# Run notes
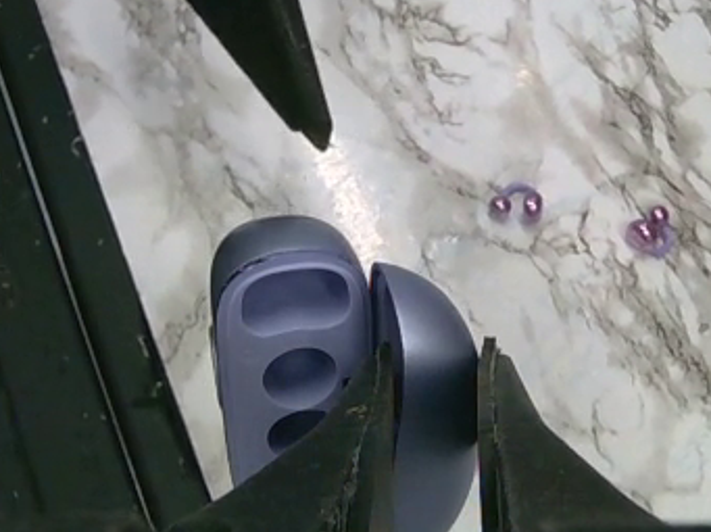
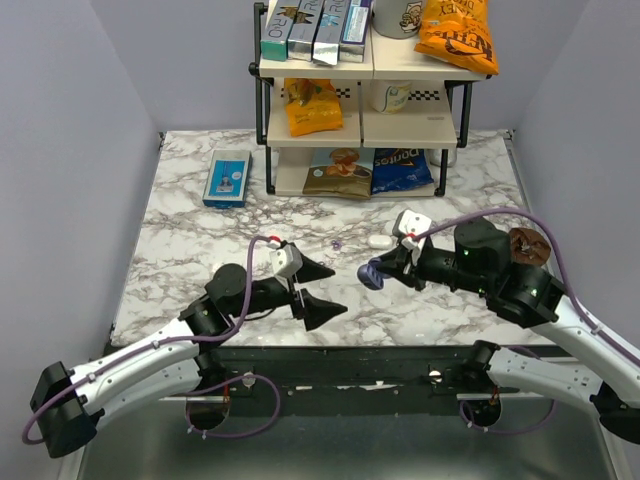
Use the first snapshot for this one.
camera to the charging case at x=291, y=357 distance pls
approximately 5.9 inches
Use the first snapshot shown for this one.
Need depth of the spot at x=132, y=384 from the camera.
approximately 17.2 inches
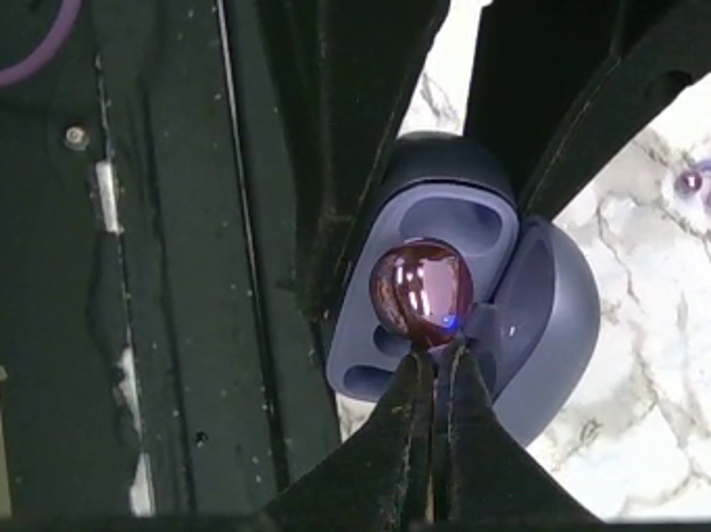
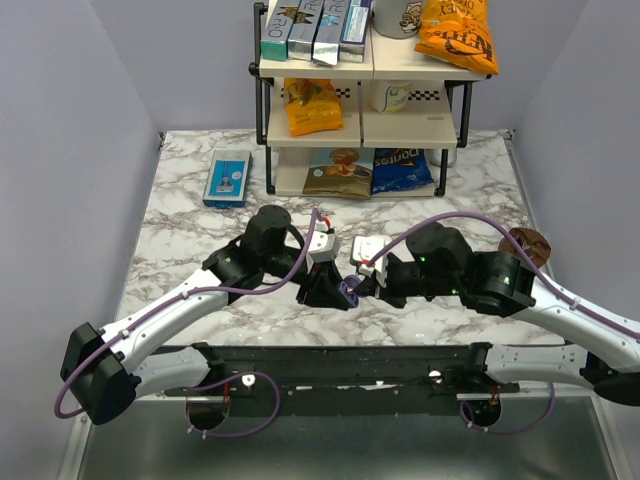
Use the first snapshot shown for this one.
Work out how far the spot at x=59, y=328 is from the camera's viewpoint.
approximately 17.5 inches
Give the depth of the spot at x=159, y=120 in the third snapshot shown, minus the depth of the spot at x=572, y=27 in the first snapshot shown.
-2.7 inches
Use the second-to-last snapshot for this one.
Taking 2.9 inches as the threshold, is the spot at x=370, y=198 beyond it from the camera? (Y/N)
Y
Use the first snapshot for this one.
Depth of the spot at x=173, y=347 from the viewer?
approximately 17.3 inches
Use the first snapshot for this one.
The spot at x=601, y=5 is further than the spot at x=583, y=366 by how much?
approximately 2.9 inches
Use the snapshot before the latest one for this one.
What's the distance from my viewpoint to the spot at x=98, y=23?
approximately 17.2 inches
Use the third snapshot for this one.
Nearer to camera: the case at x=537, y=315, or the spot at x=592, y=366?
the case at x=537, y=315
